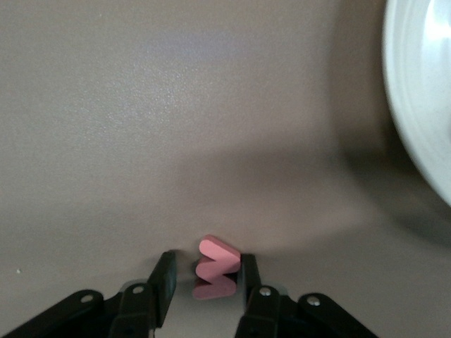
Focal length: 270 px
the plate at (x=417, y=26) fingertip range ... 6.4 inches
